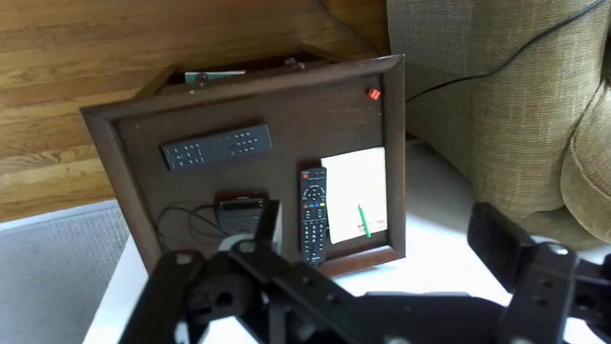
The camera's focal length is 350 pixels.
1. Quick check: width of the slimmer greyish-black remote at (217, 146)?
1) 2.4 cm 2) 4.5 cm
2
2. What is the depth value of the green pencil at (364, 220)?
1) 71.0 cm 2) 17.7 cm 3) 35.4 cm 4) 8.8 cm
1
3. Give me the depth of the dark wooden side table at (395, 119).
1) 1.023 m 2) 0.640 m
2
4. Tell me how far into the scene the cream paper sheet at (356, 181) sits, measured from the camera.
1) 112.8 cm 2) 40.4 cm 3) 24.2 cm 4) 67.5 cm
4
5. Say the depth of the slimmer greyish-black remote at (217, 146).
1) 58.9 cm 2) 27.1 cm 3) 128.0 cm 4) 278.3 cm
1
